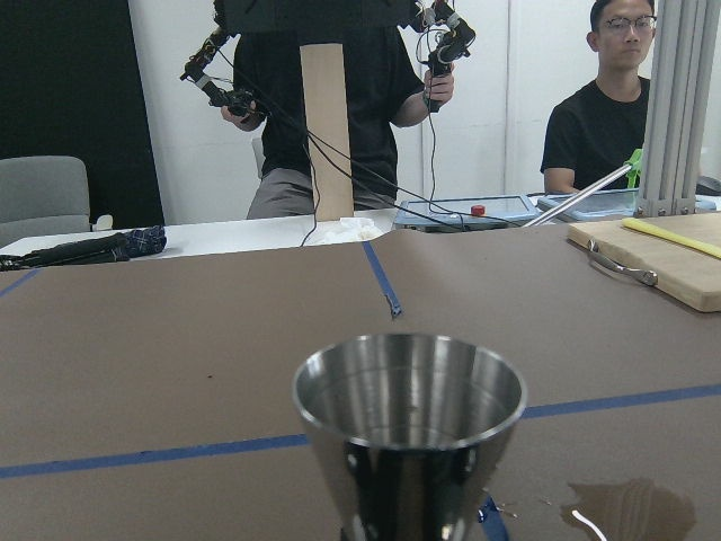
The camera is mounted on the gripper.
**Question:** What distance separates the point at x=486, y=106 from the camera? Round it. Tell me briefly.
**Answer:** 2.5 meters, roughly.

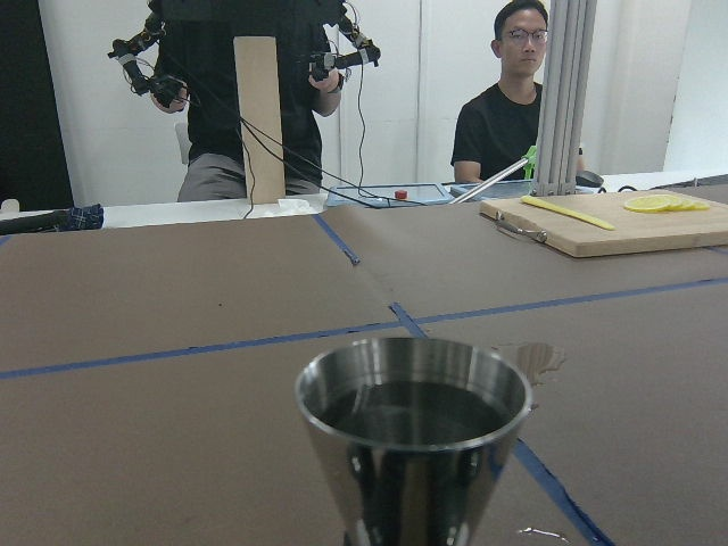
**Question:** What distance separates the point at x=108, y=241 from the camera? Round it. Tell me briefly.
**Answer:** 0.7 meters, roughly.

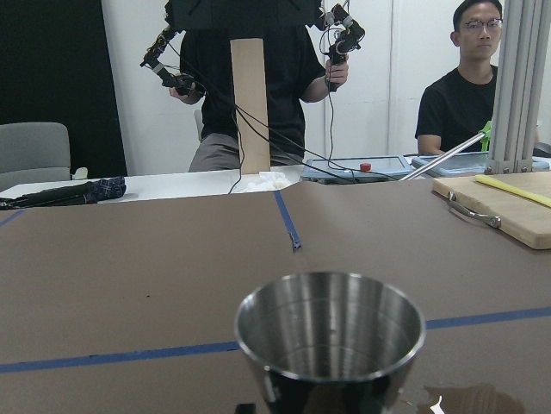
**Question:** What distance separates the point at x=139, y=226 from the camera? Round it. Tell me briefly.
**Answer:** 0.5 meters, roughly.

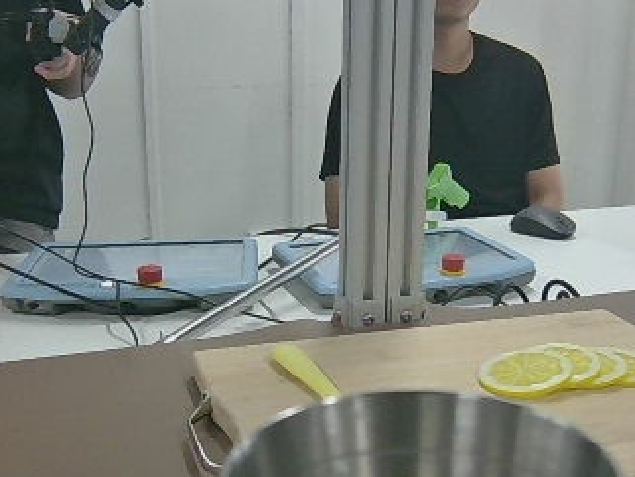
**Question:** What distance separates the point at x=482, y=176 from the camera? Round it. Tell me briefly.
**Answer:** 1.8 meters, roughly.

